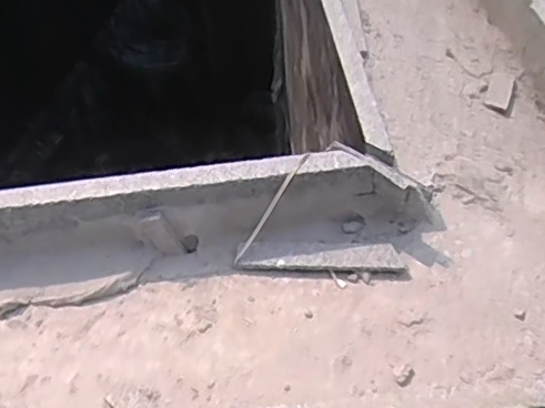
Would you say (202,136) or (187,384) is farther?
(202,136)

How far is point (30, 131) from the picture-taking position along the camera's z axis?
1791 mm

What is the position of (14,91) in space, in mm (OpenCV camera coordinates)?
(-716, -314, 1709)

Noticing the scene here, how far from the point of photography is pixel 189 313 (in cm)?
46.5

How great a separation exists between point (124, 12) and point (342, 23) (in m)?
1.15

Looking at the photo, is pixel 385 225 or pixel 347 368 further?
pixel 385 225

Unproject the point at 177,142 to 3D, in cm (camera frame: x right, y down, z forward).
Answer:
(-28.7, -18.5, 186.9)

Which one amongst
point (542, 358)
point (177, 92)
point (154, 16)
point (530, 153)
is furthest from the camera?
point (177, 92)

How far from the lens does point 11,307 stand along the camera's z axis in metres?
0.47

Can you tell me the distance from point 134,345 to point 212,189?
0.416 feet

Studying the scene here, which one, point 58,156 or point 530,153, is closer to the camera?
point 530,153

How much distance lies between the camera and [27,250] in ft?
1.62

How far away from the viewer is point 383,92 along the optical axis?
2.000ft

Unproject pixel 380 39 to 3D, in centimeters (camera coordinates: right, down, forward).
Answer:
(11.3, -17.3, 66.6)

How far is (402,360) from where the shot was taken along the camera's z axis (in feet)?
1.41

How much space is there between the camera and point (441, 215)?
510 mm

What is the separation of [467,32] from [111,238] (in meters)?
0.43

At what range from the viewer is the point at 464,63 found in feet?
2.08

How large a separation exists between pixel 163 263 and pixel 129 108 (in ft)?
4.51

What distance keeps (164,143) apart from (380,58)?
129.4cm

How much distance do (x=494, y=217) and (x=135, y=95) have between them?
1413 mm

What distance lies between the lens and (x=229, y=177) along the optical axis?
464 mm

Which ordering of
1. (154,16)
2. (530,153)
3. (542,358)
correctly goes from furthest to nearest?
1. (154,16)
2. (530,153)
3. (542,358)
